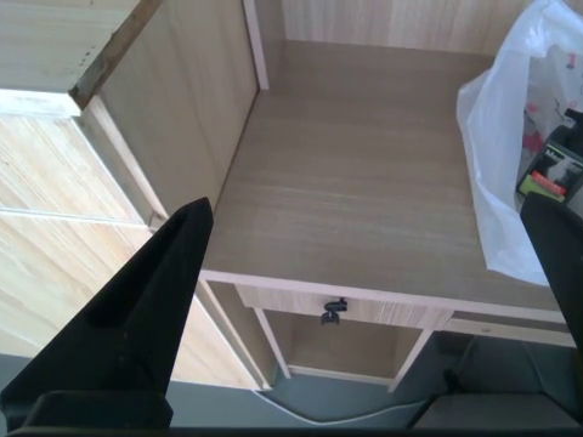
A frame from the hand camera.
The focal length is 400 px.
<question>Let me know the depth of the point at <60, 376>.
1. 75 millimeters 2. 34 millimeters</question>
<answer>1</answer>
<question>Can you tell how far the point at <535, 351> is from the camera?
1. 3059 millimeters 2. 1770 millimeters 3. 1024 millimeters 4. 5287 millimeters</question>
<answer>3</answer>
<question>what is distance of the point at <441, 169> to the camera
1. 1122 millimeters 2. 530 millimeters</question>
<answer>2</answer>
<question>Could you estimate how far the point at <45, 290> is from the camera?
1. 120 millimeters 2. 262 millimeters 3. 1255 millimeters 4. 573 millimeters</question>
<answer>4</answer>
